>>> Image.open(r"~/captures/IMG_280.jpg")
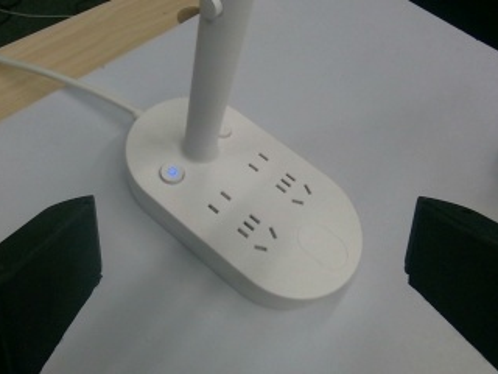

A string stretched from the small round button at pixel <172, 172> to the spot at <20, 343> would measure 164 millimetres.
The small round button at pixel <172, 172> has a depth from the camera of 217 millimetres.
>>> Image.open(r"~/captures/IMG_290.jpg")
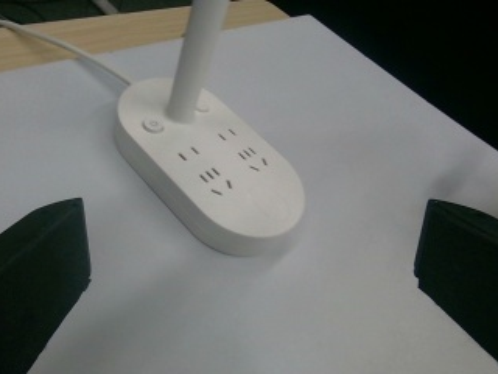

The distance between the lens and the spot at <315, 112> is 409 millimetres.
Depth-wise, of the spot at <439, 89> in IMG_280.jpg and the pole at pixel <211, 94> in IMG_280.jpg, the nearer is the pole at pixel <211, 94> in IMG_280.jpg.
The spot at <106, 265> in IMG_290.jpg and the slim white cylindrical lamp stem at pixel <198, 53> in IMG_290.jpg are 153 millimetres apart.
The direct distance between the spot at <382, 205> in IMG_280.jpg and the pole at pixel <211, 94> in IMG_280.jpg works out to 180 millimetres.
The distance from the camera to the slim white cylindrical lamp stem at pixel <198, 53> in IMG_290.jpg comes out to 226 millimetres.
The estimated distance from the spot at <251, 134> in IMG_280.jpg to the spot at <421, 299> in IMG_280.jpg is 170 millimetres.
